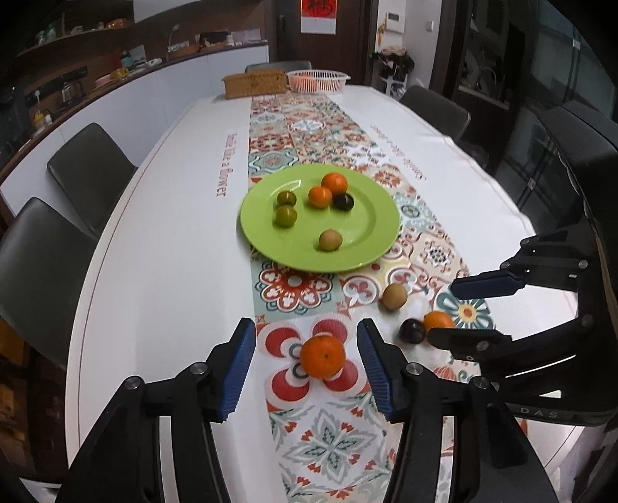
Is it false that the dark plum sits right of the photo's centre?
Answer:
no
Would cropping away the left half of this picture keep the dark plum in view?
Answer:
yes
